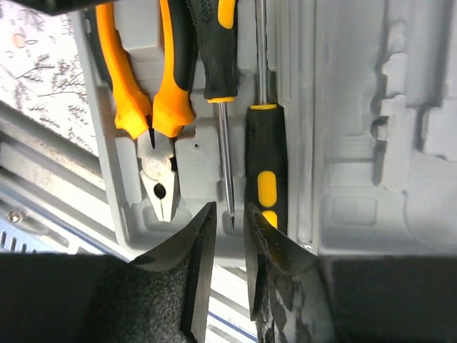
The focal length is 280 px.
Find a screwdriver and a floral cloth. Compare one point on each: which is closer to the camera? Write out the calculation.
Screwdriver: at (265, 153), depth ≈ 14.7 cm
Floral cloth: at (41, 78), depth ≈ 19.4 cm
Compare the depths: 14.7 < 19.4
Answer: screwdriver
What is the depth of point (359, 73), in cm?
14.2
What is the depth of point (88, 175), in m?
0.21
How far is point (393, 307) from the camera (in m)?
0.03
